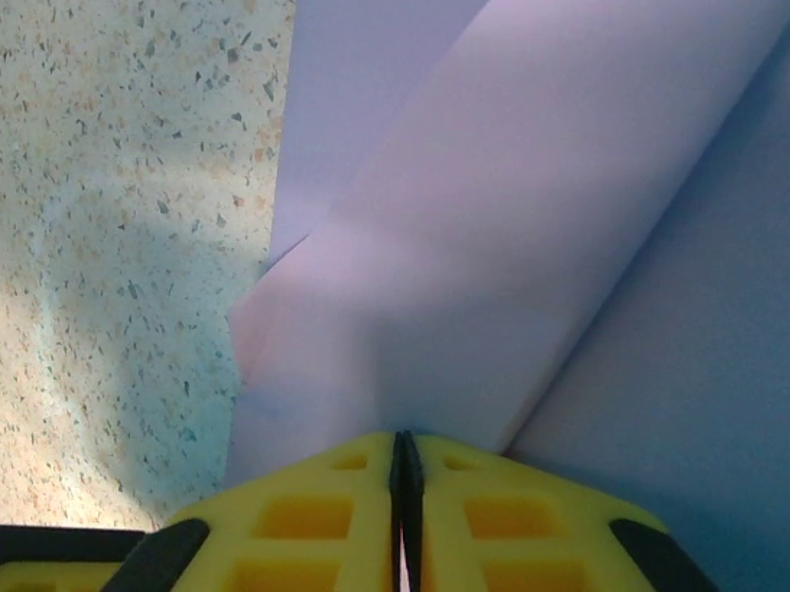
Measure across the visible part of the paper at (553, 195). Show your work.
Real span ≈ 3.7 cm
Endpoints: (422, 87), (629, 257)
Span in pixels = √((629 − 422)² + (257 − 87)²) = 268 px
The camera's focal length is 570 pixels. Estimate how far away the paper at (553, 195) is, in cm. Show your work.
Depth = focal length × real span / span in pixels = 570 × 3.7 / 268 = 7.9 cm
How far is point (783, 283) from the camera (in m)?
0.061
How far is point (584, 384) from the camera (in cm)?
7.5
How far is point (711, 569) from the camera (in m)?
0.069
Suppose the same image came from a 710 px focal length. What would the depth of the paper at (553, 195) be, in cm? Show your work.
Depth = focal length × real span / span in pixels = 710 × 3.7 / 268 = 9.8 cm
